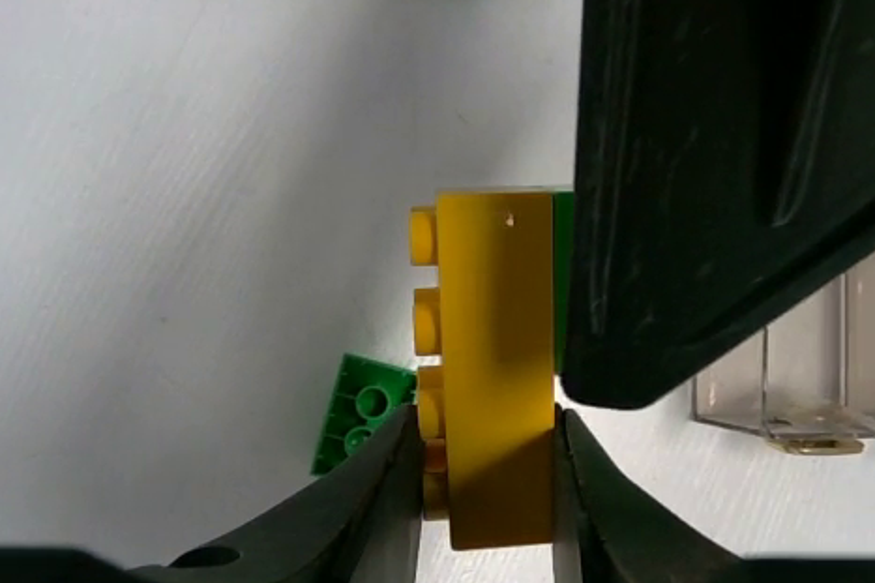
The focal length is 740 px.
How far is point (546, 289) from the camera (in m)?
0.123
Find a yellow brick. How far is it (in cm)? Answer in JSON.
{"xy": [493, 334], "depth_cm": 12.3}
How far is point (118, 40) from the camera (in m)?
0.281
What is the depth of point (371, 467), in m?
0.109
